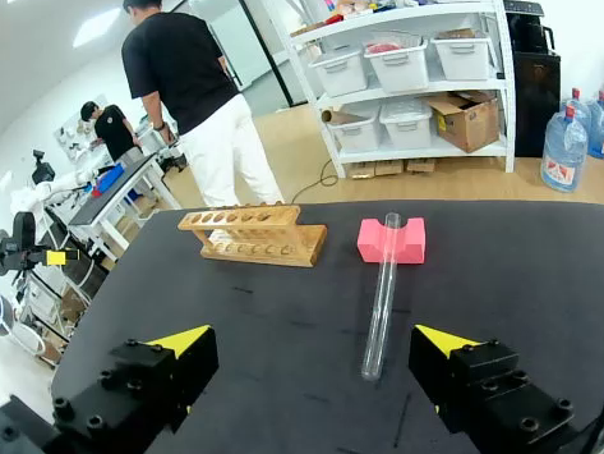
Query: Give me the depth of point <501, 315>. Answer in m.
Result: I'd estimate 0.216m.
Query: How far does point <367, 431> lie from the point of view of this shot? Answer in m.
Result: Its depth is about 0.197m.
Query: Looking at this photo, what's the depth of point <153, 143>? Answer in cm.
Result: Its depth is about 402.8cm.
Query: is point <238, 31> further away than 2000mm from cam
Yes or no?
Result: yes
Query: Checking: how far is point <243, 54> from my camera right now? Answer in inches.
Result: Roughly 128.1in.
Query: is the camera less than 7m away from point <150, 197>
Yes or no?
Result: yes
